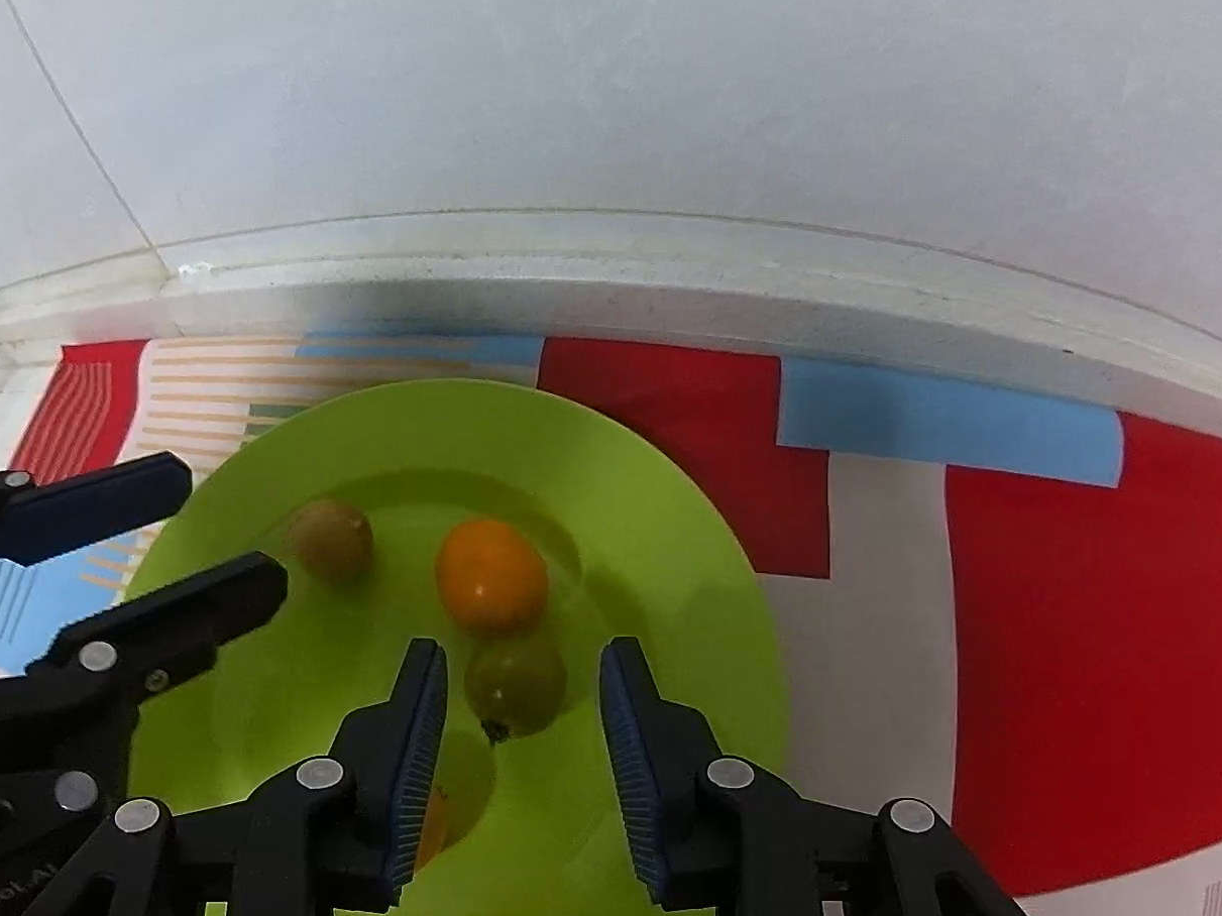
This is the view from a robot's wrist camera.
**Question:** Sliding the brown fruit at (331,535) away from the green fruit at (516,680)? Push it left or right, as the camera sees it?
[1] right [2] left
**Answer:** 2

**Question:** Starting from the middle of the photo, should the arm slide left or right to avoid the brown fruit at (331,535)?
[1] right [2] left
**Answer:** 1

**Question:** Calling sorted(objects, key=lambda o: o.y) on pixel coordinates with y pointing down, which is first, the brown fruit at (331,535) or the green fruit at (516,680)?
[1] the green fruit [2] the brown fruit
**Answer:** 2

